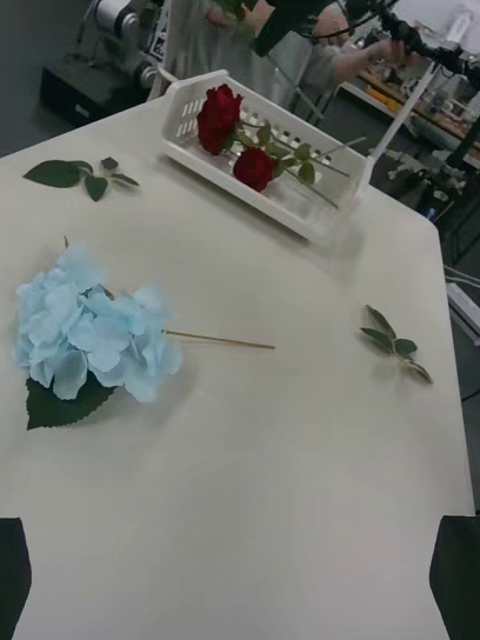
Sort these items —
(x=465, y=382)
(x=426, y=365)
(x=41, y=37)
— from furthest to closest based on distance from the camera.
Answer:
(x=41, y=37)
(x=465, y=382)
(x=426, y=365)

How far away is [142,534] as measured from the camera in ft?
1.176

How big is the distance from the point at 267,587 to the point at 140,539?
0.357ft

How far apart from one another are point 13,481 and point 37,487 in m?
0.017

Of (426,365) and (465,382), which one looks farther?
(465,382)

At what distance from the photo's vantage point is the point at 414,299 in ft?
2.723

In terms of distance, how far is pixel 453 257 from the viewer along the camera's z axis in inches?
124.44

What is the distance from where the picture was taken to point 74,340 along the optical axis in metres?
0.371

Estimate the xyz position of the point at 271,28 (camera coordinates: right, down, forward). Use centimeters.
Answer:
(4.1, -38.2, 58.5)

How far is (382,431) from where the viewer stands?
0.555 meters

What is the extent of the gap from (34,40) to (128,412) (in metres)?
3.170

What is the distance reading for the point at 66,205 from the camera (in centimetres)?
59.4

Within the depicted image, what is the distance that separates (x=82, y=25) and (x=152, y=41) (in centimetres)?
117.7

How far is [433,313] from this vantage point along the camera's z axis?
82.5 centimetres

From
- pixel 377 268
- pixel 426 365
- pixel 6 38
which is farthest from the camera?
pixel 6 38

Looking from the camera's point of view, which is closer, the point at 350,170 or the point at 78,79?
the point at 350,170

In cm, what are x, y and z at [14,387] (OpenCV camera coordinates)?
(-19.3, 5.8, 39.3)

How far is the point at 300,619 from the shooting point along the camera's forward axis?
0.366m

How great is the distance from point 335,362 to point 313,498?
202 millimetres

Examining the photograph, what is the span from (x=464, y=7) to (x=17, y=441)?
9.413 feet

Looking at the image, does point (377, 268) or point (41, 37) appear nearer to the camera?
point (377, 268)

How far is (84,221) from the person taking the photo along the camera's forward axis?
585 millimetres

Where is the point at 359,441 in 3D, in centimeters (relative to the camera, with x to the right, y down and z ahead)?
(13.4, 13.7, 52.6)
